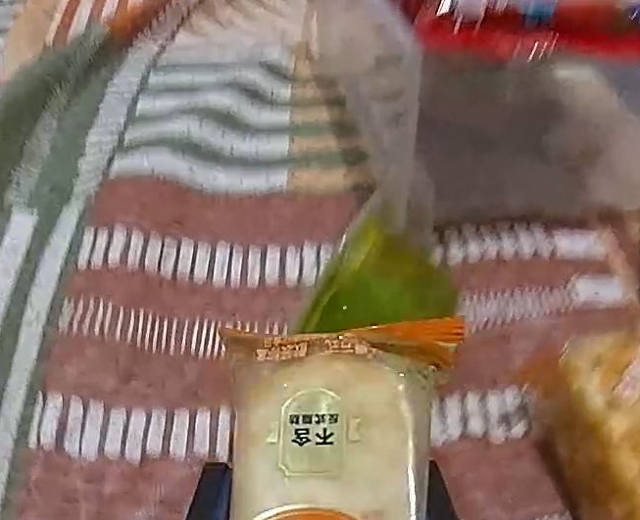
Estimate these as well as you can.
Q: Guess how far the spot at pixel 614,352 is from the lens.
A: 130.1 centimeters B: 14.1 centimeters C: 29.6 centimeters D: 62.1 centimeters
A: B
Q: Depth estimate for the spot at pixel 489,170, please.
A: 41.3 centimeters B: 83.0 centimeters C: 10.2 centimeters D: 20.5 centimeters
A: D
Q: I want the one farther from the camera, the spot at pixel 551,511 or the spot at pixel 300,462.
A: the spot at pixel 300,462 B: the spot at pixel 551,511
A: B
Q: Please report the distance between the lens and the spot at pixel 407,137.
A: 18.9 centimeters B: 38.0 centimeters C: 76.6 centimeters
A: A
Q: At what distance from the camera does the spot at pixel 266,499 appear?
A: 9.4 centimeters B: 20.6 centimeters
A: A
